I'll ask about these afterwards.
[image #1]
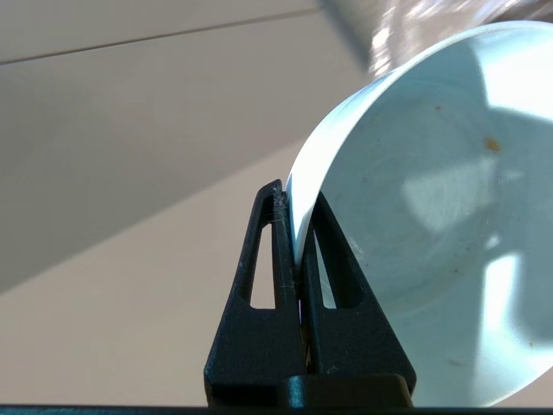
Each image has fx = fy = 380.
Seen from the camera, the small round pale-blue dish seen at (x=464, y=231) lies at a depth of 21.4 centimetres.
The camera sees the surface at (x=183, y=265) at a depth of 38.1 centimetres.
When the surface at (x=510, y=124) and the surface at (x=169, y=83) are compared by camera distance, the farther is the surface at (x=169, y=83).
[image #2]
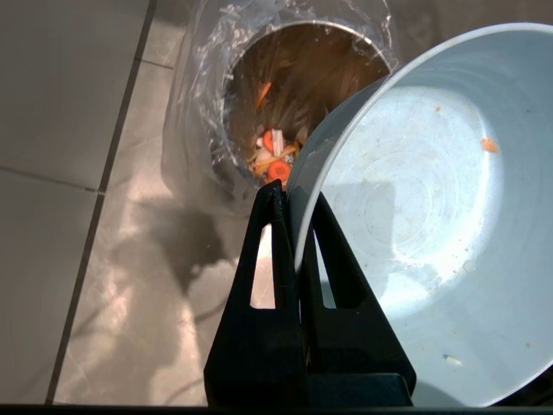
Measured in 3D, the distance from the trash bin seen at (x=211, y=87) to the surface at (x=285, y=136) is 24.6 centimetres.
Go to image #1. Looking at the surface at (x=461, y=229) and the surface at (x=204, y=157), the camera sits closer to the surface at (x=461, y=229).
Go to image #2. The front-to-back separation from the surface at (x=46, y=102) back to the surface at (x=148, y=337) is 28.0 centimetres.
